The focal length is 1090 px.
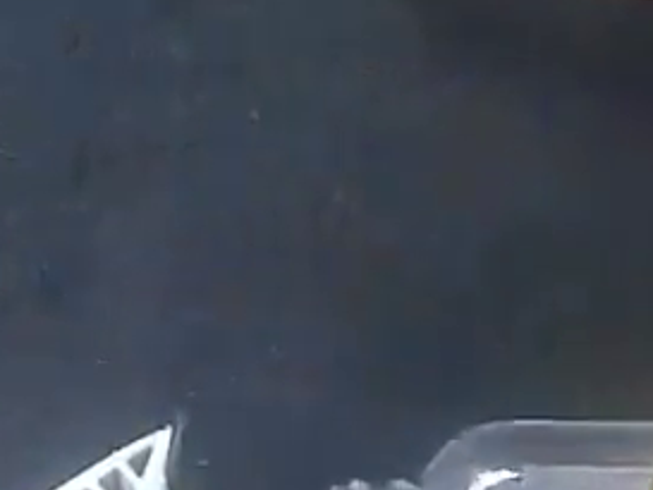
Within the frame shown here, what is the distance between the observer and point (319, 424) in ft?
0.708

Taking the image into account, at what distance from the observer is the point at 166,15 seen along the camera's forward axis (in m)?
0.232

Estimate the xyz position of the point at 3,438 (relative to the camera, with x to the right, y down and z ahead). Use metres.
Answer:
(-0.064, 0.038, 0.212)

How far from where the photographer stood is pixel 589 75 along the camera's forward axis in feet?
0.767

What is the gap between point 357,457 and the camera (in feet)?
0.705

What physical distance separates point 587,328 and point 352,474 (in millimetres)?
56

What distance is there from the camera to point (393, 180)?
227 mm

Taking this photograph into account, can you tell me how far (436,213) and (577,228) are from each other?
0.029 m

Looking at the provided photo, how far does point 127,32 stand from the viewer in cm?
23.1

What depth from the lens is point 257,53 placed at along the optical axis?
0.231 m

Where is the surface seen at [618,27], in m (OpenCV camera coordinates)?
(0.062, -0.046, 0.236)

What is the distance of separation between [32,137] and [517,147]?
10.1 centimetres

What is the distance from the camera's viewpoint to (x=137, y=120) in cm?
22.7

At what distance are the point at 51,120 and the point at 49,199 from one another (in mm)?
17

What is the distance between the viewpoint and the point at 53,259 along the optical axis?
22.0 cm

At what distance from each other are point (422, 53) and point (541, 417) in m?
0.080

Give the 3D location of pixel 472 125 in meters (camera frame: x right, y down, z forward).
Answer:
(0.030, -0.025, 0.230)

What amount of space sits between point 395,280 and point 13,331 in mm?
78
